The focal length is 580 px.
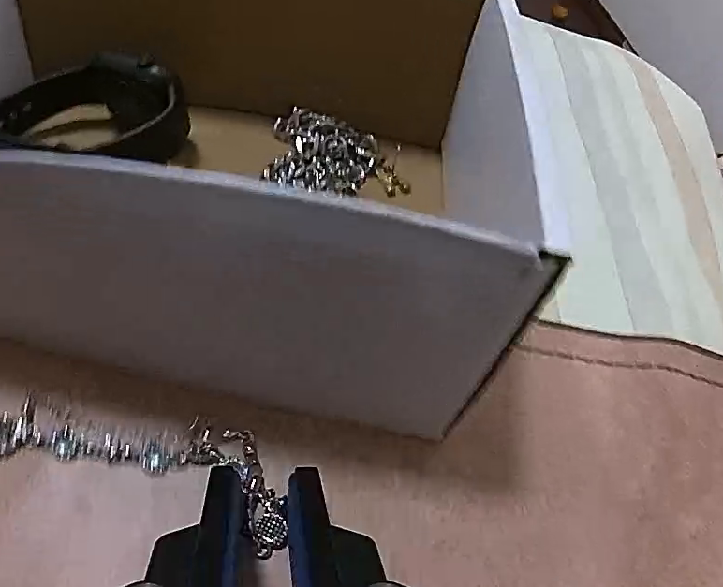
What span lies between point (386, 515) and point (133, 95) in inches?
6.01

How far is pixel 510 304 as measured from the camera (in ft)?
0.320

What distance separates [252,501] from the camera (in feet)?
0.407

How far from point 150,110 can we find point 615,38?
5.005 feet

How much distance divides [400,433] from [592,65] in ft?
0.772

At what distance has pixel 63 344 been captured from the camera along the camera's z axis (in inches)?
5.18

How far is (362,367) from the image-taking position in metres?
0.120

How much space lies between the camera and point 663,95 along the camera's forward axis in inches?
10.46

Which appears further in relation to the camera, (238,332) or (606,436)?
(606,436)

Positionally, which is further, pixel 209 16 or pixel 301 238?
pixel 209 16

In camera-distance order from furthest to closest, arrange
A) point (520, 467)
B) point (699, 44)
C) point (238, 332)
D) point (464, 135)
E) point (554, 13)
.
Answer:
1. point (554, 13)
2. point (699, 44)
3. point (464, 135)
4. point (520, 467)
5. point (238, 332)

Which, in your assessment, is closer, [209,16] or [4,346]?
[4,346]

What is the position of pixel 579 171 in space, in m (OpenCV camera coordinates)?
(0.090, -0.050, 0.222)

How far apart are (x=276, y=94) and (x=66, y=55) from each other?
85 millimetres

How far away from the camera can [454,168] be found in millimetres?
185

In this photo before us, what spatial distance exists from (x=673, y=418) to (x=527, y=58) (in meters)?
0.114

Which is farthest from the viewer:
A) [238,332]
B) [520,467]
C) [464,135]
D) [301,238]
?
[464,135]

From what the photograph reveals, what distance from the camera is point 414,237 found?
0.089 meters

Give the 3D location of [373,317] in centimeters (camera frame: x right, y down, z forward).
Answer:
(0.2, 0.4, 10.6)

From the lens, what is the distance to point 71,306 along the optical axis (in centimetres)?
11.7

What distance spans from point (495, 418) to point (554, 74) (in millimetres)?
193

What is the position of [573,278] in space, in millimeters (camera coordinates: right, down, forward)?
(72, -6, 186)

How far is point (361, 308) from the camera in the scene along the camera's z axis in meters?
0.104
